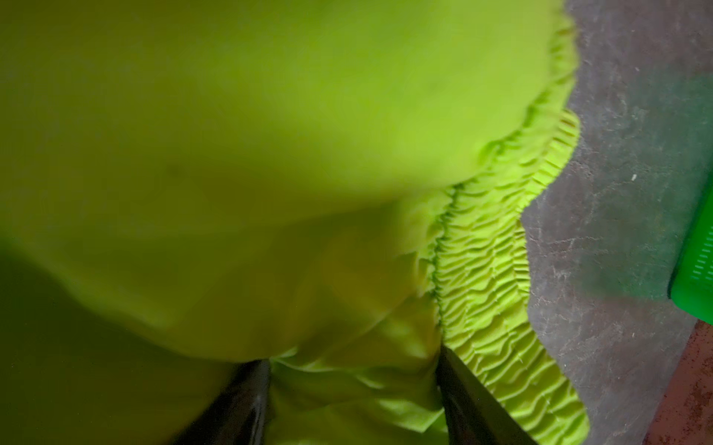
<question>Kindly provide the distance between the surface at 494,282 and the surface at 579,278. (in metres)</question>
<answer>0.22 metres.</answer>
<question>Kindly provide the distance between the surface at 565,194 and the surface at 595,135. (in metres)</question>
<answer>0.05 metres.</answer>
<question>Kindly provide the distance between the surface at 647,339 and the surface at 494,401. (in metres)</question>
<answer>0.52 metres.</answer>
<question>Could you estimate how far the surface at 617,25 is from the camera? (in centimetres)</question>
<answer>19 centimetres.</answer>
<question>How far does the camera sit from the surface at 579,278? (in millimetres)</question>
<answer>252 millimetres.</answer>
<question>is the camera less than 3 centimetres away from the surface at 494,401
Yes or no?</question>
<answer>No.</answer>
